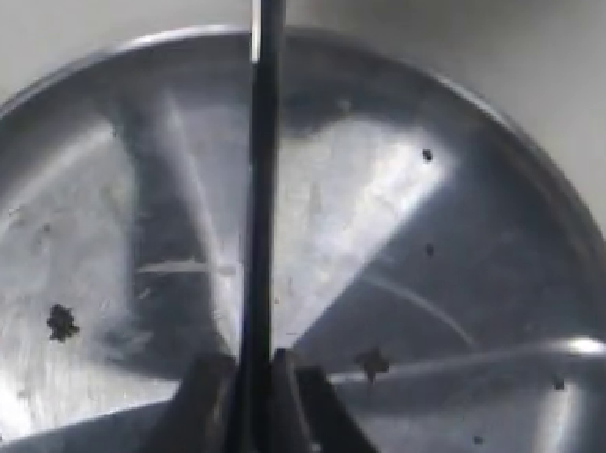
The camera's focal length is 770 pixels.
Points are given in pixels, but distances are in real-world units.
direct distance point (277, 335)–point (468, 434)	7.5 cm
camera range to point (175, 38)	23.8 cm
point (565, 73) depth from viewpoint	26.2 cm
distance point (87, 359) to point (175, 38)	11.5 cm
